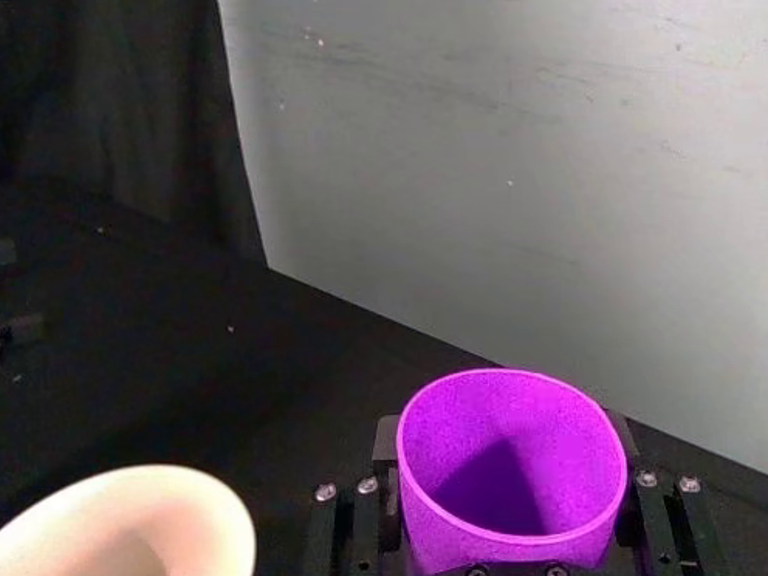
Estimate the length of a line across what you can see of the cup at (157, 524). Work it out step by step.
Real size ~ 12.0 cm
Opposite edges: (5, 524), (251, 524)
Size in pixels = 251 - 5 = 246 px
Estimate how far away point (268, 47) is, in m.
0.938
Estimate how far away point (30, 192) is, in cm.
78.9
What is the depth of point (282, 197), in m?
1.052
